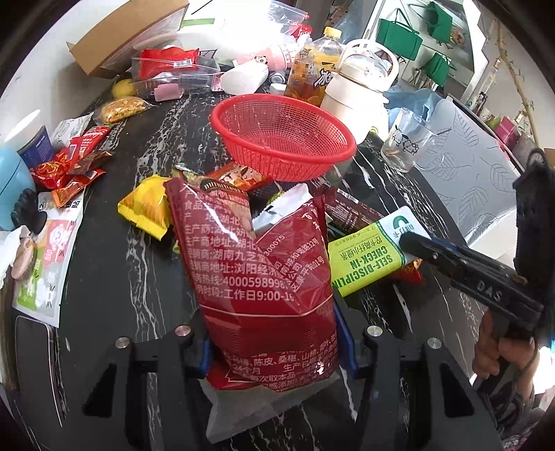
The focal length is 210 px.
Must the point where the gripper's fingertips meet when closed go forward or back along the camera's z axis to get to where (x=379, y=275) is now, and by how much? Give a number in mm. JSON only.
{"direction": "forward", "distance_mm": 32}

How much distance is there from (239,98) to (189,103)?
0.159 meters

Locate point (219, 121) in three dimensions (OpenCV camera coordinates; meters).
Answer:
(-0.060, -0.120, 0.197)

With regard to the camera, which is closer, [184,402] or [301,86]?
[184,402]

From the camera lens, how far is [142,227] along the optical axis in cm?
15.0

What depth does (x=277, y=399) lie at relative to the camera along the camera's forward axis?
0.122 metres

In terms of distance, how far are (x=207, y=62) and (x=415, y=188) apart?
20.55 inches

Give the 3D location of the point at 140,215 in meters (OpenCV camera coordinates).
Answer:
(-0.114, -0.016, 0.153)

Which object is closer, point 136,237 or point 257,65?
point 136,237

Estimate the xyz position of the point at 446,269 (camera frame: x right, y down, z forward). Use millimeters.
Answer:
(124, 25, 117)

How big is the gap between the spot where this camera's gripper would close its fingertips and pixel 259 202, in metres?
0.115

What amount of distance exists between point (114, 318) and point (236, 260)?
14.3 centimetres

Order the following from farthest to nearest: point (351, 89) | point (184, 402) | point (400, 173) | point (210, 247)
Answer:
point (400, 173) → point (351, 89) → point (210, 247) → point (184, 402)

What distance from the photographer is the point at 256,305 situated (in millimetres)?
66

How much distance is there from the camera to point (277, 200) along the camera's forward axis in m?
0.190

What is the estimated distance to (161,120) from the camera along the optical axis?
0.917ft

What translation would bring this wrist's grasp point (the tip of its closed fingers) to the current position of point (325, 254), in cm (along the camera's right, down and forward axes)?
(2.2, -2.6, -3.9)

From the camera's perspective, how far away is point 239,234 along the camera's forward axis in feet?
0.222

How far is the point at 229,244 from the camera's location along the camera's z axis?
6.5 cm

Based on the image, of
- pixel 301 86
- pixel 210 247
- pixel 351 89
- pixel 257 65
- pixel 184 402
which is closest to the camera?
pixel 184 402

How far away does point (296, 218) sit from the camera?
0.100 metres

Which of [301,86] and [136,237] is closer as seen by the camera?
[136,237]

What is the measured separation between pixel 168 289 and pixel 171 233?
0.176 feet

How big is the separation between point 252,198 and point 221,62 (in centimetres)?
57.9

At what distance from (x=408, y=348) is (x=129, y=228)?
22.7 centimetres

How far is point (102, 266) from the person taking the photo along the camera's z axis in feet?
0.465

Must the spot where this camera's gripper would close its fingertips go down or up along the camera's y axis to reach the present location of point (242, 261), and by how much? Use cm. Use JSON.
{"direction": "up", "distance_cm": 2.6}
